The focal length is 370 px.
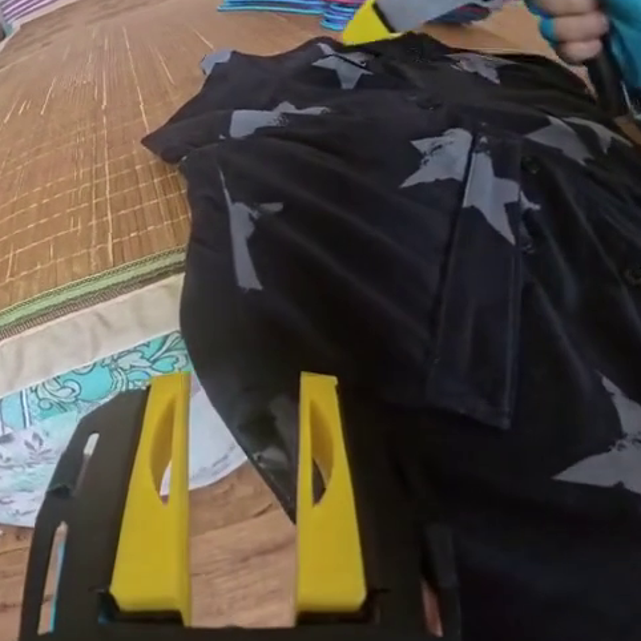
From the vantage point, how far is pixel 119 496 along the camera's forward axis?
6.7cm

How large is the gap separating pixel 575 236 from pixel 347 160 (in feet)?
0.665

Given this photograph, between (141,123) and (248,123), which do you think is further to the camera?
(141,123)

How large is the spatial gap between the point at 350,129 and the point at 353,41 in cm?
31.1

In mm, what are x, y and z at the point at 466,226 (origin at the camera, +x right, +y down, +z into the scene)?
(111, -72, 274)

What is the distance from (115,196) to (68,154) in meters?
0.155

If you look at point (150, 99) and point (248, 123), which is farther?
point (150, 99)

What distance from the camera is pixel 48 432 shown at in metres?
0.262

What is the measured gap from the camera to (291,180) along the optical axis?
287mm

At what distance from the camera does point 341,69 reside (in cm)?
41.3

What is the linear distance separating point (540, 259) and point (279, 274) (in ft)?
0.658

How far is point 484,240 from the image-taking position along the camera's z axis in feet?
0.886

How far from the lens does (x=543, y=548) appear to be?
0.150 metres

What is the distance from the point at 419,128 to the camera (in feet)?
1.129

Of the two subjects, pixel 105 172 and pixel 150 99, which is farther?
pixel 150 99

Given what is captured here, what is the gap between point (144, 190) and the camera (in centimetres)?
33.7

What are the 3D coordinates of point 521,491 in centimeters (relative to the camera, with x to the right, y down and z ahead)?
(10.9, 8.4, 17.1)

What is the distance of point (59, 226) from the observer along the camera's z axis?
309 mm

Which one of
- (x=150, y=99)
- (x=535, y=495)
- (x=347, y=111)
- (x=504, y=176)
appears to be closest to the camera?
(x=535, y=495)

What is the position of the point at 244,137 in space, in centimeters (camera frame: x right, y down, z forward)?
(-6.6, -17.4, 32.9)

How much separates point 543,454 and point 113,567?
0.676ft

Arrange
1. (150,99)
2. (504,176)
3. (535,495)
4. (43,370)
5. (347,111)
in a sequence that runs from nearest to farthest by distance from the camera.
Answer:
1. (535,495)
2. (43,370)
3. (504,176)
4. (347,111)
5. (150,99)

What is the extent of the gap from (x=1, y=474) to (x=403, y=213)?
1.539ft
